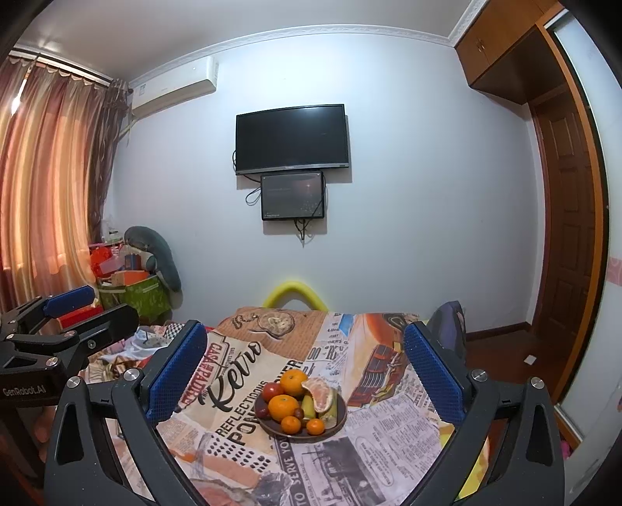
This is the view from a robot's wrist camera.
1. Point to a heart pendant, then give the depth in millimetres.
I'd need a view that shows the heart pendant, and this one doesn't.
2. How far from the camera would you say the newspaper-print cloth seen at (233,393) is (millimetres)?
Around 489 millimetres.
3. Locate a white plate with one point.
I don't see the white plate anywhere in the frame.
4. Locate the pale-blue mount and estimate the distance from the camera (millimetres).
This image doesn't seem to have a pale-blue mount in it.
